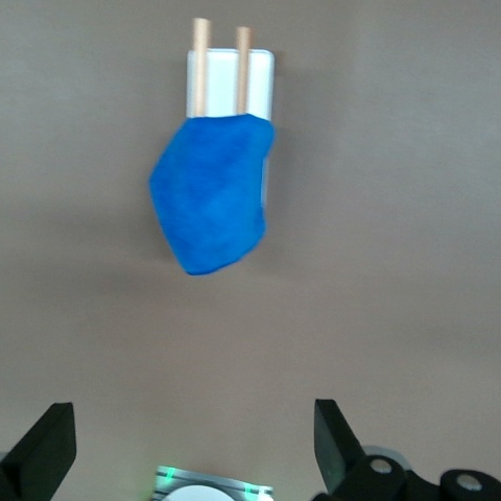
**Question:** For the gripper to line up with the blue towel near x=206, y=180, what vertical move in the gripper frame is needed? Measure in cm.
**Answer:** up by 12 cm

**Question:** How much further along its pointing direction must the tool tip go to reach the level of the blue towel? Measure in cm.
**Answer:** 27 cm

